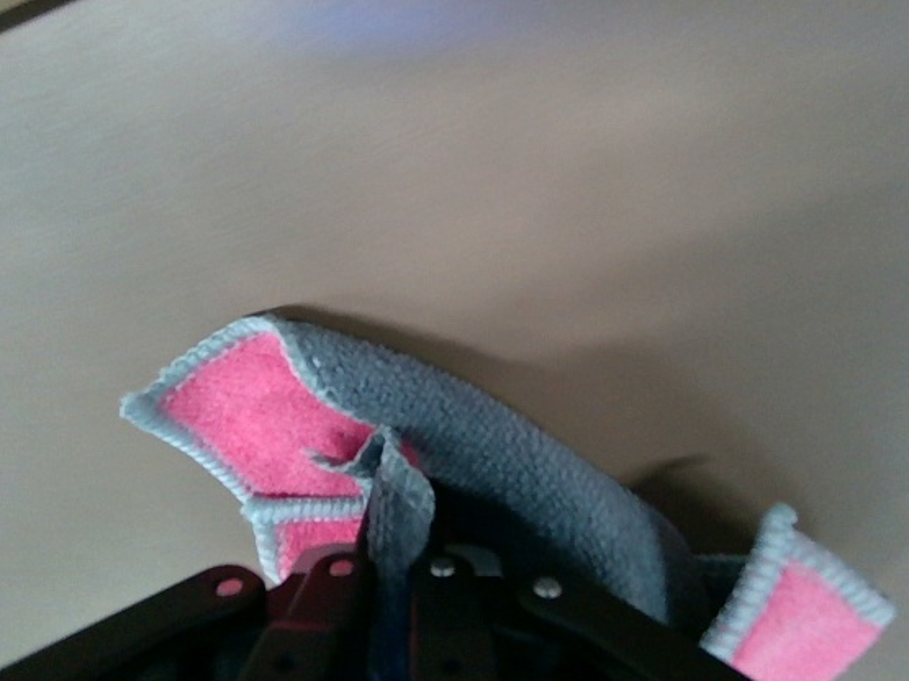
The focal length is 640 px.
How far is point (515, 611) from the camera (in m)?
0.109
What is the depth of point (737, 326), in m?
0.128
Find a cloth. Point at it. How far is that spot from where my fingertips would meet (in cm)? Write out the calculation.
Where the fingertips would meet: pixel (411, 521), depth ≈ 16.4 cm
Cloth: pixel (323, 426), depth ≈ 13.6 cm
Ahead = object depth - fingertip depth = 13.6 - 16.4 = -2.8 cm
Right of the fingertips ≈ -1.7 cm
Down from the fingertips ≈ -3.1 cm
Distance = √(ahead² + right² + down²) = √((-2.8)² + (-1.7)² + (-3.1)²) = 4.5 cm
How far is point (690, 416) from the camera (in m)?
0.140
